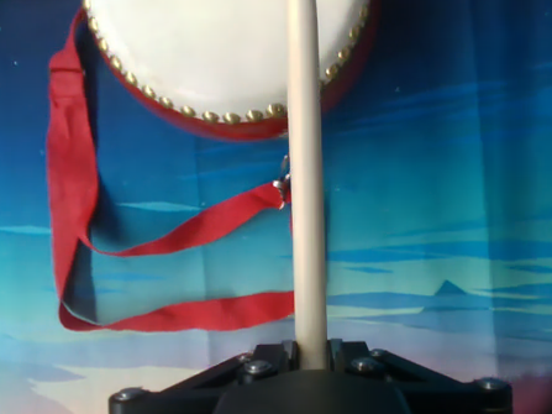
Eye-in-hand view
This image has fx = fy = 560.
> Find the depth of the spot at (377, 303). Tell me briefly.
42.4 centimeters or so.
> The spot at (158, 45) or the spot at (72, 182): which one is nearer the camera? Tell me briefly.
The closer one is the spot at (158, 45).
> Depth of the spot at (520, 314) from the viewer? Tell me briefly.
41.7 centimeters or so.
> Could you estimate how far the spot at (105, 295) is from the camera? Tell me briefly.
It's about 43.8 centimeters away.
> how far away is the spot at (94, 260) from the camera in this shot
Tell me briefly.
Roughly 43.6 centimeters.
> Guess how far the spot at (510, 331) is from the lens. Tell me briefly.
Its depth is about 41.9 centimeters.
